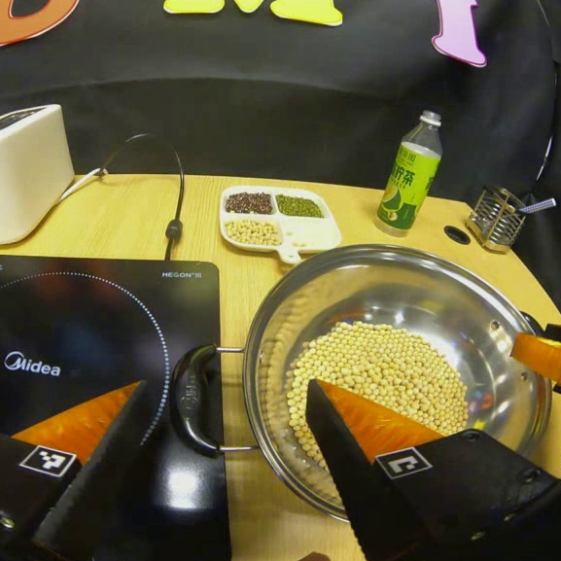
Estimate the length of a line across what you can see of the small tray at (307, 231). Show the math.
Actual size ≈ 15.1 cm
Edge pixels: (219, 220), (339, 229)
Size in the image = √((339 - 219)² + (229 - 220)²) = 120 px
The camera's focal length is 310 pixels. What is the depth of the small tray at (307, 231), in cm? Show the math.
Depth = focal length · actual size / size in the image = 310 · 15.1 / 120 = 39.0 cm
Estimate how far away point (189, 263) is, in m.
0.28
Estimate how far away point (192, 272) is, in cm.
26.7
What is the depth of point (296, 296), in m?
0.21
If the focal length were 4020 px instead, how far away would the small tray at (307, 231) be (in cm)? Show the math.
Depth = focal length · actual size / size in the image = 4020 · 15.1 / 120 = 505.9 cm
